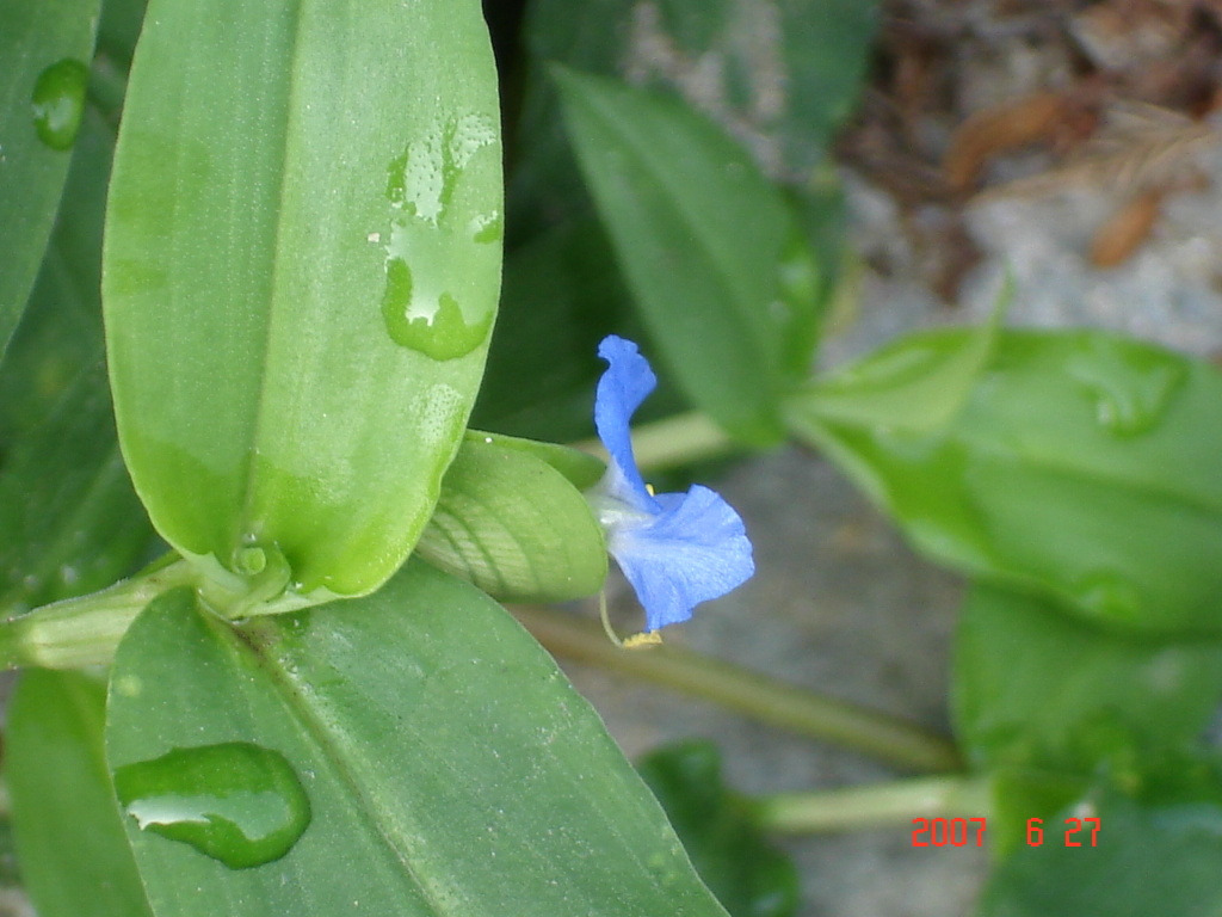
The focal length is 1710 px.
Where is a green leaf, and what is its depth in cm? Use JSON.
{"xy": [696, 250], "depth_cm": 17.1}
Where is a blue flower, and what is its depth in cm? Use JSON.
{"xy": [660, 523], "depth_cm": 12.0}
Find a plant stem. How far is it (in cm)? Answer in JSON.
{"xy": [745, 691], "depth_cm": 19.1}
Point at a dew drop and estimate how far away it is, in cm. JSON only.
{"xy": [217, 801], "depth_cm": 11.7}
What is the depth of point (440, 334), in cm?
11.8
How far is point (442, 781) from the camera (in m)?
0.121
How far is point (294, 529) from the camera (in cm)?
12.1
